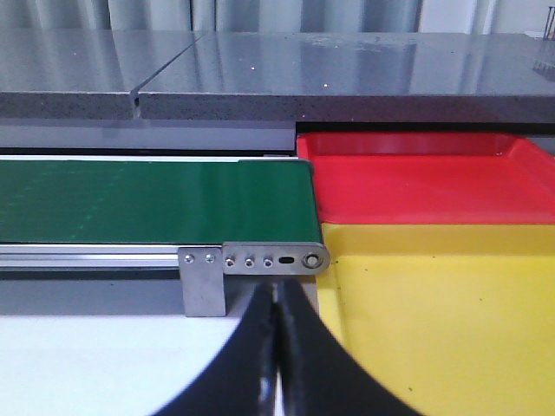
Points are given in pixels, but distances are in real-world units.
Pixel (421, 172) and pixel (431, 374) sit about 33.4 centimeters from each other.
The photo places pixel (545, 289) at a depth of 37.3 centimeters.
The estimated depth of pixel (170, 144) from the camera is 64.2 centimeters.
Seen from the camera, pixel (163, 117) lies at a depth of 60.4 centimeters.
